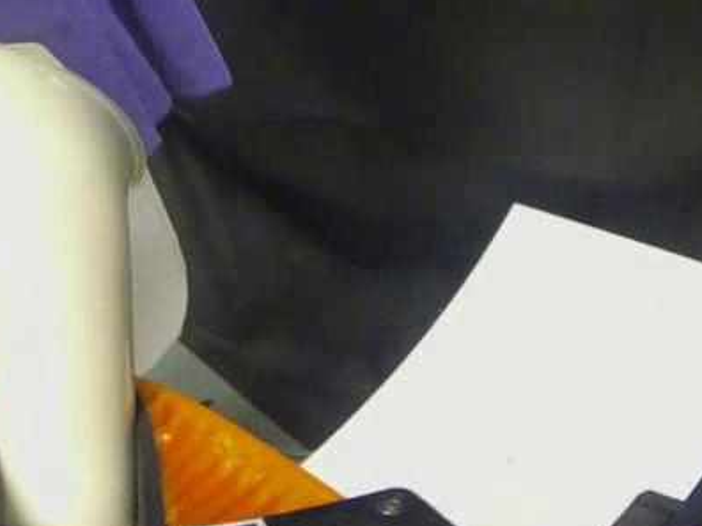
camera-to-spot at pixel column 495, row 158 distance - 67.3 centimetres
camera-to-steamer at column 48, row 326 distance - 10.6 centimetres
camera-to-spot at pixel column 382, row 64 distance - 64.3 centimetres
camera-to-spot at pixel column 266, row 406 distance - 116.1 centimetres
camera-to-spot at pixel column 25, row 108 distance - 10.7 centimetres
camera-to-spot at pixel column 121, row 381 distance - 11.6 centimetres
